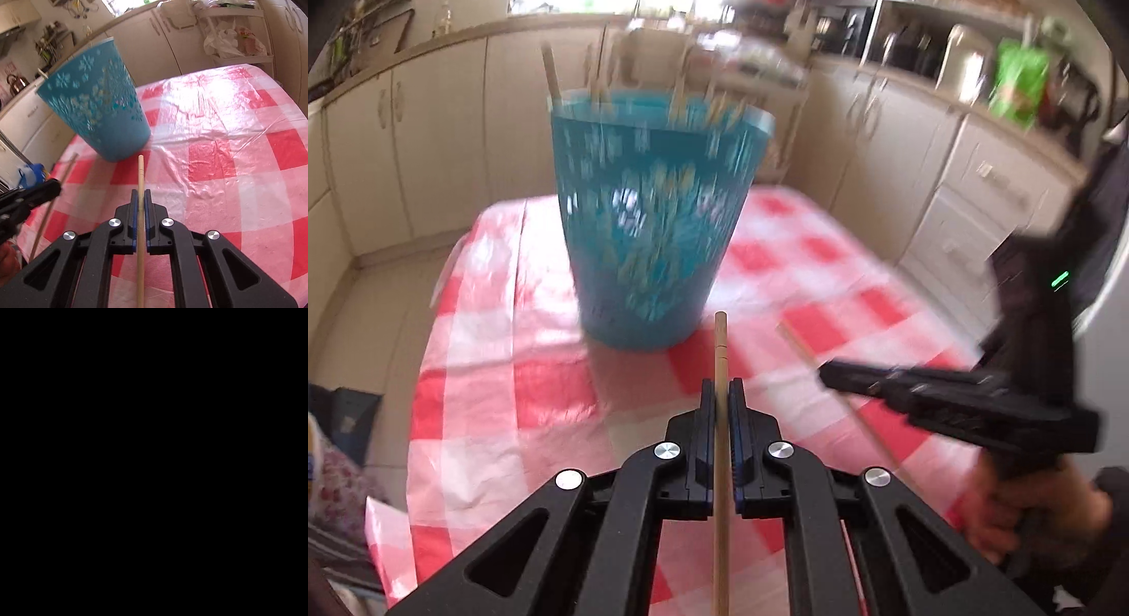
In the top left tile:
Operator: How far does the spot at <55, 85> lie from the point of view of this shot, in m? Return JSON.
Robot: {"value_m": 0.116}
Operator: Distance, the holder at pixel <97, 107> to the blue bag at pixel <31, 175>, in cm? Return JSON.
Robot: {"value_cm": 71.6}
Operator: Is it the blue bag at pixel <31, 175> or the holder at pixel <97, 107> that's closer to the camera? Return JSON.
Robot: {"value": "holder"}
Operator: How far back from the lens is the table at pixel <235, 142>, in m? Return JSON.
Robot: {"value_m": 0.162}
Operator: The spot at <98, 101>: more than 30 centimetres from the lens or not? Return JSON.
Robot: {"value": false}
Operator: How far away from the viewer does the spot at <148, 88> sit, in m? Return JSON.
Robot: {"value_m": 0.374}
